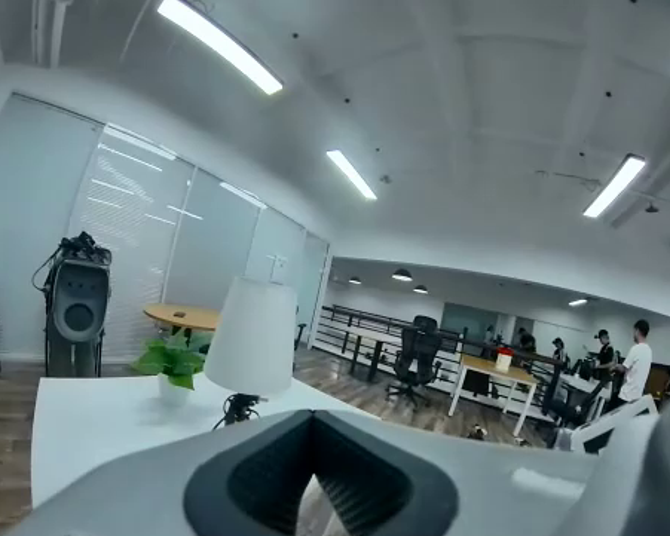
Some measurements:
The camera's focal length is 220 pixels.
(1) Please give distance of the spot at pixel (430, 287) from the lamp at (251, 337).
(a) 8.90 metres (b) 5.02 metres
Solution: (b) 5.02 metres
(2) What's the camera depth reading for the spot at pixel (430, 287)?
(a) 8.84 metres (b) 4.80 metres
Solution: (b) 4.80 metres
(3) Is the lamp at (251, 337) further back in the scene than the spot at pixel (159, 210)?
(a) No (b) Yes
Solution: (a) No
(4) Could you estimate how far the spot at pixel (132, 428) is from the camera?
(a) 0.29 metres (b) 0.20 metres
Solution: (a) 0.29 metres
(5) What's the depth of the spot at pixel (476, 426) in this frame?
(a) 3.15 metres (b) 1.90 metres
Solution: (b) 1.90 metres
